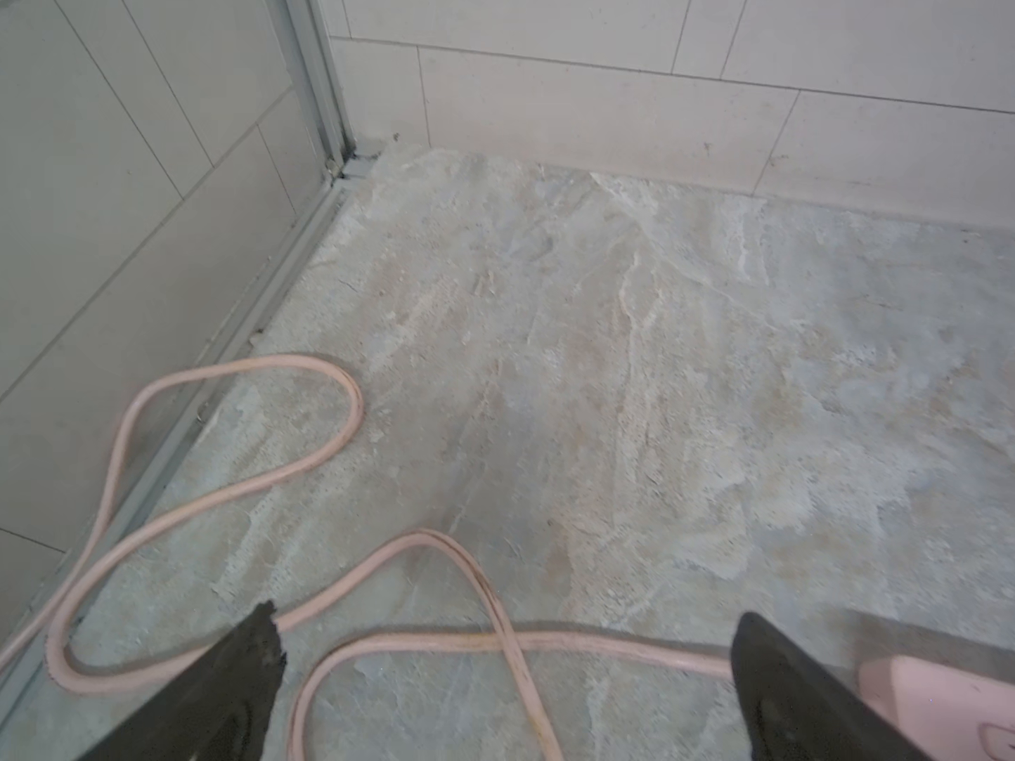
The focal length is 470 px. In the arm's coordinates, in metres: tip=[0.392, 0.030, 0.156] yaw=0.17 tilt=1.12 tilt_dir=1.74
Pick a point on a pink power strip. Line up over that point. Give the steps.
Pink power strip: at (968, 718)
Spot straight below the gripper: (507, 692)
Gap right in the picture: about 0.175 m
Gap up in the picture: about -0.010 m
Picture right, in the arm's axes = (cos(yaw), sin(yaw)) = (cos(0.17), sin(0.17)) = (0.986, 0.169)
Picture up, in the arm's axes = (-sin(yaw), cos(yaw)) = (-0.169, 0.986)
Move = gap right * picture right + gap up * picture up = 0.175 * (0.986, 0.169) + (-0.010) * (-0.169, 0.986) = (0.174, 0.020) m
New position = tip + move = (0.392, 0.030) + (0.174, 0.020) = (0.566, 0.050) m
Distance to move = sqrt(0.174^2 + 0.020^2) = 0.175 m
Lined up before the move (within 0.02 m)? 0.175 >= 0.02, so no
